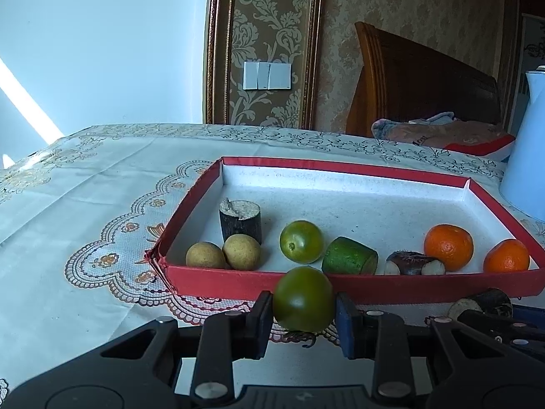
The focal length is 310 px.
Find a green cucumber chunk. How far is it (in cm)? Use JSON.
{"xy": [350, 257], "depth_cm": 21.0}
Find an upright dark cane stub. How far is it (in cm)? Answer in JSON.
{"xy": [240, 220], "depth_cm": 23.7}
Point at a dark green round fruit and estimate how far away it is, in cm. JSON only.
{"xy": [304, 299], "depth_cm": 14.0}
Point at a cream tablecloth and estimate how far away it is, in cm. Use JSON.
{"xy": [78, 196], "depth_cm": 30.9}
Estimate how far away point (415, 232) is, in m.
0.300
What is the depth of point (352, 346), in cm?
10.0
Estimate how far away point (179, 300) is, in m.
0.198
